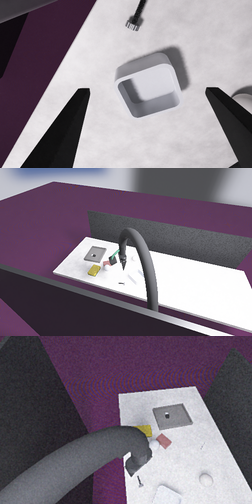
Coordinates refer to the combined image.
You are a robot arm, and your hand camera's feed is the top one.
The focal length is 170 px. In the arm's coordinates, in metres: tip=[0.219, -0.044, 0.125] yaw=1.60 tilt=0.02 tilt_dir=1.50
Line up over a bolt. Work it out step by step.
Bolt: pixel (133, 22)
Spot straight below the gripper: (131, 12)
Offset right in the picture ≈ 0.003 m
Offset up in the picture ≈ -0.014 m
Picture right, in the arm's axes = (cos(yaw), sin(yaw)) = (cos(1.60), sin(1.60)) = (-0.029, 1.000)
Picture up, in the arm's axes = (-sin(yaw), cos(yaw)) = (-1.000, -0.029)
Move = offset right × picture right + offset up × picture up = 0.003 × (-0.029, 1.000) + (-0.014) × (-1.000, -0.029) = (0.014, 0.003) m
Target = tip + move = (0.219, -0.044) + (0.014, 0.003) = (0.233, -0.041) m
Distance to move = √(0.014² + 0.003²) = 0.014 m
Already lined up (within 0.02 m)? 0.014 < 0.02, so yes
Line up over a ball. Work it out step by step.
Ball: pixel (249, 104)
Spot straight below the gripper: (131, 12)
Offset right in the picture ≈ 0.228 m
Offset up in the picture ≈ -0.171 m
Picture right, in the arm's axes = (cos(yaw), sin(yaw)) = (cos(1.60), sin(1.60)) = (-0.029, 1.000)
Picture up, in the arm's axes = (-sin(yaw), cos(yaw)) = (-1.000, -0.029)
Move = offset right × picture right + offset up × picture up = 0.228 × (-0.029, 1.000) + (-0.171) × (-1.000, -0.029) = (0.164, 0.233) m
Target = tip + move = (0.219, -0.044) + (0.164, 0.233) = (0.383, 0.189) m
Distance to move = √(0.164² + 0.233²) = 0.285 m
Already lined up (within 0.02 m)? 0.285 ≥ 0.02, so no
